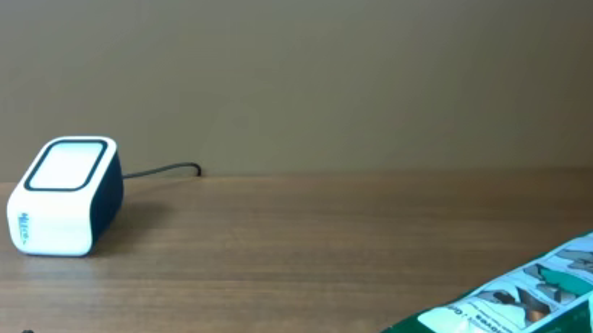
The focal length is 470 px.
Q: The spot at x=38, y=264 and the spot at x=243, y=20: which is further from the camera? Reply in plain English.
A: The spot at x=243, y=20 is farther.
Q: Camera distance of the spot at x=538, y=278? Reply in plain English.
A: I'd estimate 39.8 centimeters.
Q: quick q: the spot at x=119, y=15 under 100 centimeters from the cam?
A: yes
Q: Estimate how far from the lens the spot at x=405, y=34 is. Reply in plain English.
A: 56.4 centimeters or so.
